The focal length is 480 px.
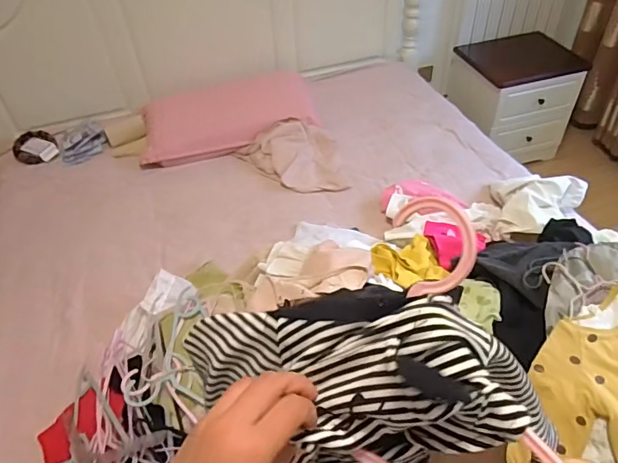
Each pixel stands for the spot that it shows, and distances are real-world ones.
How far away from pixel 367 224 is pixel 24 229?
105.9 centimetres

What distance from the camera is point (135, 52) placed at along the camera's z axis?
1.808m

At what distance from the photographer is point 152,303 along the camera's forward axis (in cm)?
120.3

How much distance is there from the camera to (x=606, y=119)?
228.0 centimetres

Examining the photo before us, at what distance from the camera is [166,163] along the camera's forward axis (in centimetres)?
169.9

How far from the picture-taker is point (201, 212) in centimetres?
153.0

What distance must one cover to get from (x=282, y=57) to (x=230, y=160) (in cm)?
58.6

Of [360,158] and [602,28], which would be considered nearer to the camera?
[360,158]

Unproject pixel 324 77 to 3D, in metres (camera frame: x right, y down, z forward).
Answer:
(0.071, -0.676, 2.115)

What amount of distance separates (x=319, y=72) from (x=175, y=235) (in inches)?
41.51

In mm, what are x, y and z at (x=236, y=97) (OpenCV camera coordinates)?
(-275, -509, 1838)

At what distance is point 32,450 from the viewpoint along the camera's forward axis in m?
1.010

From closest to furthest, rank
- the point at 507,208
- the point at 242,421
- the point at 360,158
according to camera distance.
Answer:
the point at 242,421 < the point at 507,208 < the point at 360,158

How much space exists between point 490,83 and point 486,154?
2.416 ft

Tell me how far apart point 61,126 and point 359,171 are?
1.145m

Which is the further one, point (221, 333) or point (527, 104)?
point (527, 104)

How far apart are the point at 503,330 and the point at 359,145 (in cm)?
94.0

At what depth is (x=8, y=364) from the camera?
1.173 meters

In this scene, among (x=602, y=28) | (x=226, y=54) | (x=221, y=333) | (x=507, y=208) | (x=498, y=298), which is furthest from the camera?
(x=602, y=28)

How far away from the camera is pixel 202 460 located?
30.0cm

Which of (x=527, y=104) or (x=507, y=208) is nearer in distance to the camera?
(x=507, y=208)

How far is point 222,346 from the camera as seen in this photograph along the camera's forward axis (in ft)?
1.445

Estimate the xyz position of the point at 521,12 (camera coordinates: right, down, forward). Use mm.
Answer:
(994, -1026, 2229)
